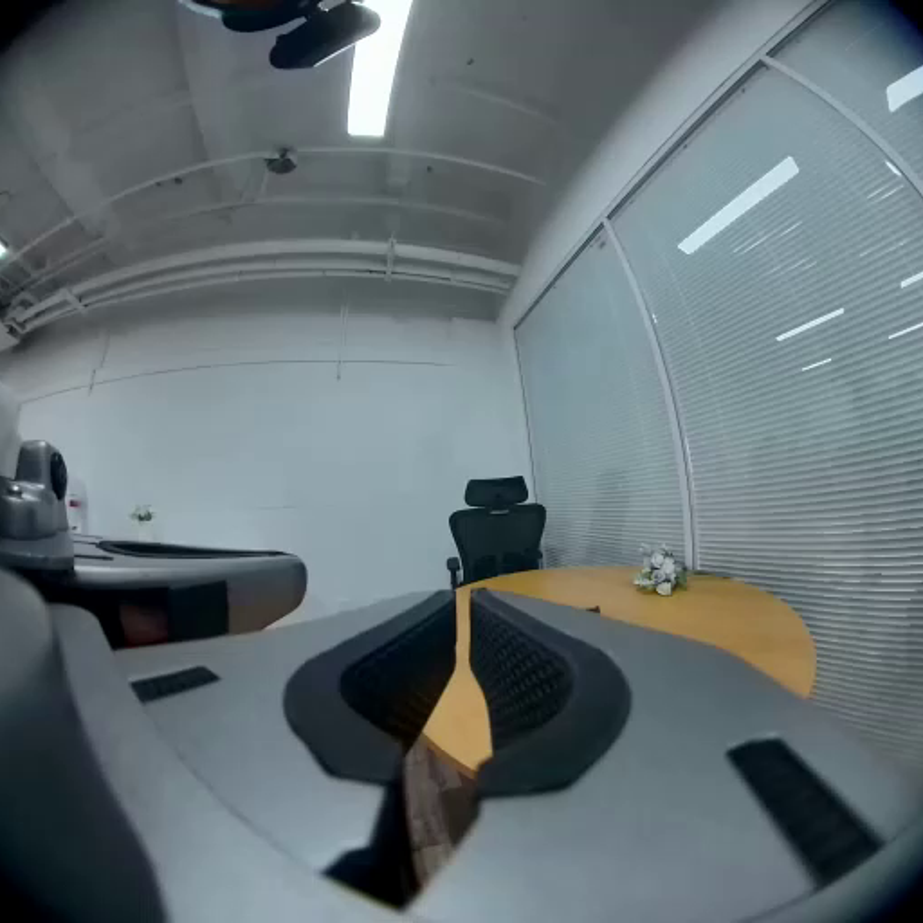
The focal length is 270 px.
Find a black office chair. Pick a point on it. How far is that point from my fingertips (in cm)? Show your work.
Where the fingertips would meet: pixel (445, 586), depth: about 10.7 cm
Black office chair: pixel (500, 525), depth: about 137.7 cm
Forward = object depth - fingertip depth = 137.7 - 10.7 = 127.0 cm
Right of the fingertips: about 20.0 cm
Down from the fingertips: about 29.3 cm
Total distance = sqrt(forward^2 + right^2 + down^2) = sqrt(127.0^2 + 20.0^2 + 29.3^2) = 131.9 cm
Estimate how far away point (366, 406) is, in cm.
185.6
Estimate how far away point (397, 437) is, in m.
1.881
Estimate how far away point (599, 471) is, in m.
1.274
